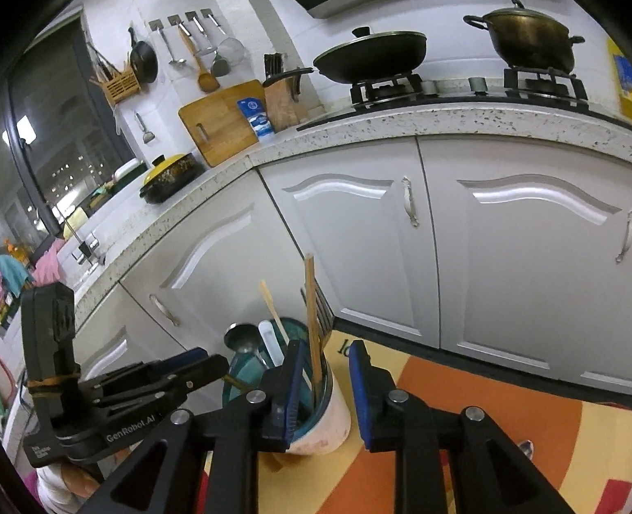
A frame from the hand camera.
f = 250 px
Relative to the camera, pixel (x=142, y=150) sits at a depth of 33.2in.
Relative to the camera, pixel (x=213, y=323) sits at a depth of 24.9in.
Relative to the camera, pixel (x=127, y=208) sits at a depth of 33.2in.
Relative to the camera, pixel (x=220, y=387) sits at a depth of 25.7in.
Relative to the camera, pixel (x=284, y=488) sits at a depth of 8.2in.
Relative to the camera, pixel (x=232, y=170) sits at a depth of 23.7in.
